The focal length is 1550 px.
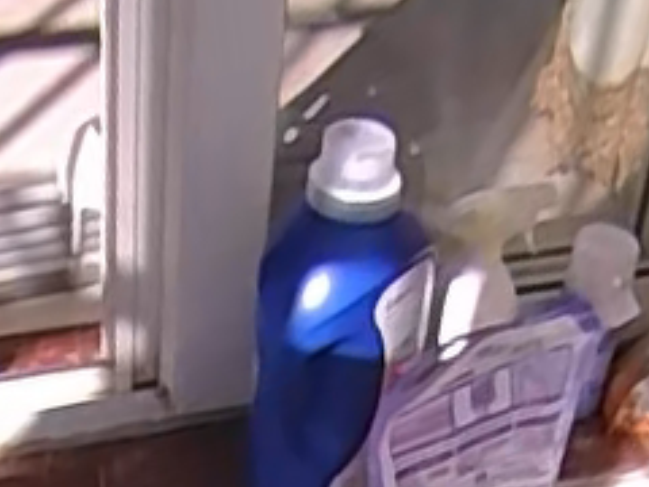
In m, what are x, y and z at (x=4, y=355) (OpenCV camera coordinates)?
(-0.268, 0.094, 1.294)

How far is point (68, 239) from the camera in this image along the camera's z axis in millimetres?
1310

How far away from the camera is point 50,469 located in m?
1.191

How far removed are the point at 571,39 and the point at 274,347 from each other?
1.893ft

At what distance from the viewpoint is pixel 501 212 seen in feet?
3.788

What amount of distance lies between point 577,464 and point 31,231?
0.493 meters

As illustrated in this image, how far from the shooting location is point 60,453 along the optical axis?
119.8 centimetres

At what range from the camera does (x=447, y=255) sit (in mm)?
1164

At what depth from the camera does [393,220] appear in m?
0.996

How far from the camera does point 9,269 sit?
1319mm

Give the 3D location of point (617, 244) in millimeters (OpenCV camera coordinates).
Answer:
(234, 1, 1237)

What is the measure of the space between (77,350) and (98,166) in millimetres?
151

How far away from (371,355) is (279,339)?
3.34 inches

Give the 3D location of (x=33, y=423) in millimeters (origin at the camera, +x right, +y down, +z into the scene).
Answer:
(-229, 142, 1215)

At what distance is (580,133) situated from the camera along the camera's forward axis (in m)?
1.478

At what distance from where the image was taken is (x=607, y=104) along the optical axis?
1451 millimetres
